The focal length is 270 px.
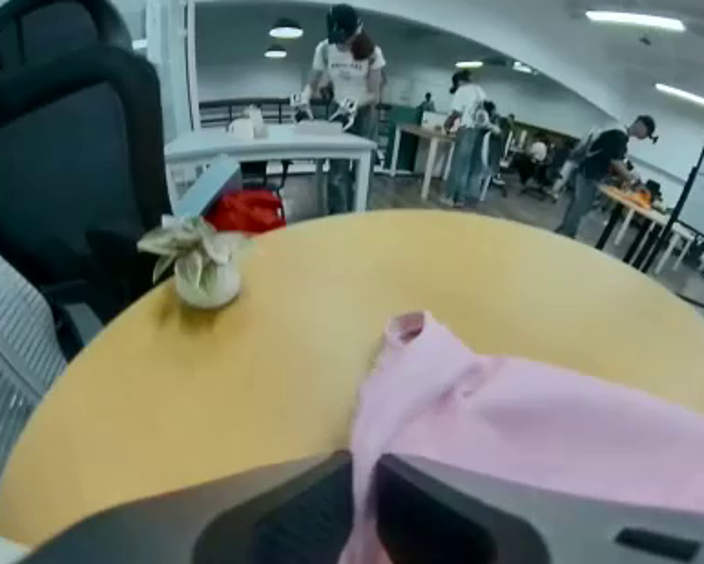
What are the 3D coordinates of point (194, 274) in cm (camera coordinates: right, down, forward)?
(-12.1, -0.8, 19.8)

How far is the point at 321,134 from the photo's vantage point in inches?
55.66

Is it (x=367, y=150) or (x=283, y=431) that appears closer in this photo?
(x=283, y=431)

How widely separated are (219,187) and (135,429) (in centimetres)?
58.0

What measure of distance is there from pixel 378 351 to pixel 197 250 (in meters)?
0.169

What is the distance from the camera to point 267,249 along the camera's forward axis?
0.354 meters

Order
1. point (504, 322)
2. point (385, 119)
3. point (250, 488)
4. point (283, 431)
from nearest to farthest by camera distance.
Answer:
point (250, 488) → point (283, 431) → point (504, 322) → point (385, 119)

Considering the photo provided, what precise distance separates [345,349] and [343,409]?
0.180 feet

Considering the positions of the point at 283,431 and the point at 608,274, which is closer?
the point at 283,431

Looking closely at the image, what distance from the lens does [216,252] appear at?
217mm

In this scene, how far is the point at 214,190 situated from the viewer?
0.597 meters

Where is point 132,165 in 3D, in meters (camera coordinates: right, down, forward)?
(-0.281, -0.157, 0.295)

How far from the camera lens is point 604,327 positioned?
25.4cm

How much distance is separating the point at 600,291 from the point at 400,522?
0.444 meters

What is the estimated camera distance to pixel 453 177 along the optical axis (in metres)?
2.926

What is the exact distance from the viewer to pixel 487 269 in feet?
1.133

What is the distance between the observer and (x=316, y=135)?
4.386 feet
